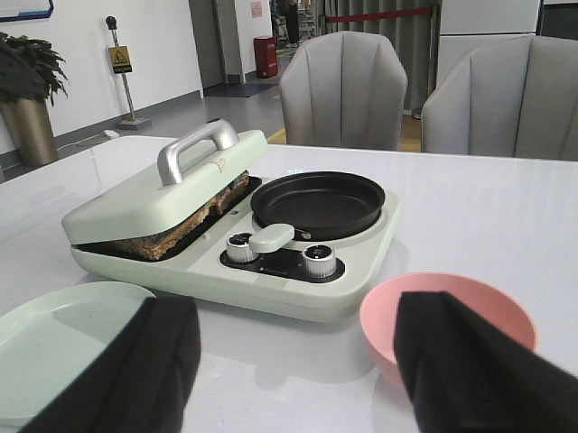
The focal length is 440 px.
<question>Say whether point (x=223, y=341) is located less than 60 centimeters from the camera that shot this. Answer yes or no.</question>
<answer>yes</answer>
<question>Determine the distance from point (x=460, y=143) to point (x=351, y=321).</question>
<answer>95.5 centimeters</answer>
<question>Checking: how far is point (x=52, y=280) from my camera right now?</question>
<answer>56.5 centimeters</answer>
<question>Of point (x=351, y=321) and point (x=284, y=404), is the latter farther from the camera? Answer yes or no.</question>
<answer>no</answer>
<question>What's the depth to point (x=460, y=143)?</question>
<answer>125.6 centimeters</answer>
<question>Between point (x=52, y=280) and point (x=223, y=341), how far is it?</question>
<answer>26.8 centimeters</answer>
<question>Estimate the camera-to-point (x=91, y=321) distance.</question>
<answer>47.5 centimeters</answer>
